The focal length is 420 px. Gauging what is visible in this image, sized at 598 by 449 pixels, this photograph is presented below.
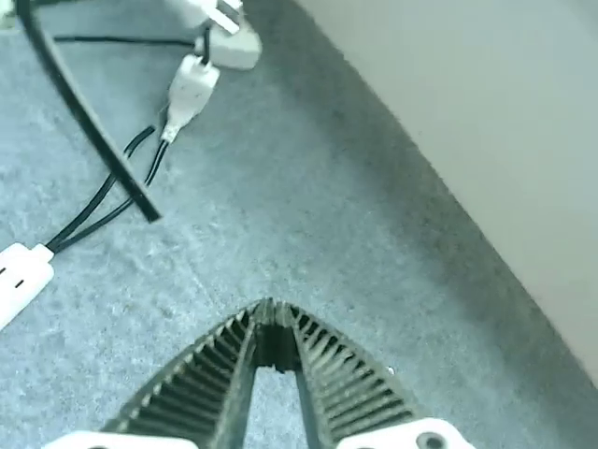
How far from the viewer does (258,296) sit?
346 millimetres

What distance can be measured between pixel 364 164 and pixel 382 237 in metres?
0.081

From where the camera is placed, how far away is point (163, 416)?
0.272ft

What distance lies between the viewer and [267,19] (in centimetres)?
45.0

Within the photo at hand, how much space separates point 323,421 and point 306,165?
34.4 centimetres

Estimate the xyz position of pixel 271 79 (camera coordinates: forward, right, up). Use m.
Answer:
(0.426, -0.039, 0.146)

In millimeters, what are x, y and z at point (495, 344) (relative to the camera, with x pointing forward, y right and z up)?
(459, 201, -130)

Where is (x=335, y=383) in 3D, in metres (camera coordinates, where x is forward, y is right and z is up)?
(0.092, 0.006, -0.035)

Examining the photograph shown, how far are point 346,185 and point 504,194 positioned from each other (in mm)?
178

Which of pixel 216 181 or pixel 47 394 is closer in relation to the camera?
pixel 47 394

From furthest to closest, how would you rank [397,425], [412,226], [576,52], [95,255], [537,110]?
[412,226] > [537,110] > [576,52] > [95,255] > [397,425]

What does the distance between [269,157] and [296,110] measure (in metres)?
0.068

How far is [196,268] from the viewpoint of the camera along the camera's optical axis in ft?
1.080

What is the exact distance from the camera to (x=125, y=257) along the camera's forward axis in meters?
0.306

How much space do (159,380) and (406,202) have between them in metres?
0.396

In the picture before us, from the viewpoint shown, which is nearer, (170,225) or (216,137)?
(170,225)

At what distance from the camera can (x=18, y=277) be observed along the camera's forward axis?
26.5cm

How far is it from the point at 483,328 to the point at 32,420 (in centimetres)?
40.9

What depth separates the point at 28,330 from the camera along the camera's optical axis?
26.4 centimetres

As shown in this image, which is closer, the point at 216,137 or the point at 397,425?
the point at 397,425

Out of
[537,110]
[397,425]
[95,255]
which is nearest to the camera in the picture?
[397,425]

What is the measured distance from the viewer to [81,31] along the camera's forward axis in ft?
1.134

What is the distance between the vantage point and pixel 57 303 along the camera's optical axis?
276 millimetres
